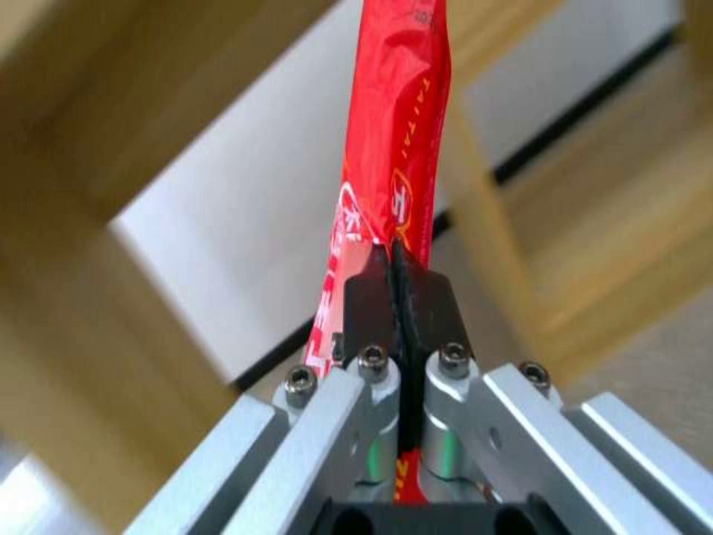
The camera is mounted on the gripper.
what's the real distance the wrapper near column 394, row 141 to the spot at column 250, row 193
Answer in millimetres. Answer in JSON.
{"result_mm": 969}
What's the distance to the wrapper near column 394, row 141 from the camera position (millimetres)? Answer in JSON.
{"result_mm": 147}
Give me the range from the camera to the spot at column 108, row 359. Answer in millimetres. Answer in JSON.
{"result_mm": 619}
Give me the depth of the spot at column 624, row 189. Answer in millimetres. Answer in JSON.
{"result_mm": 616}
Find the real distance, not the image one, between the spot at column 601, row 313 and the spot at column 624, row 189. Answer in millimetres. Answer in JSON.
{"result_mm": 203}
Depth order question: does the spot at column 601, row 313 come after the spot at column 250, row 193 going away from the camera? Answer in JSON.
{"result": false}
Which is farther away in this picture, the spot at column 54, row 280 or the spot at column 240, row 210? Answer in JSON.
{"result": "spot at column 240, row 210"}
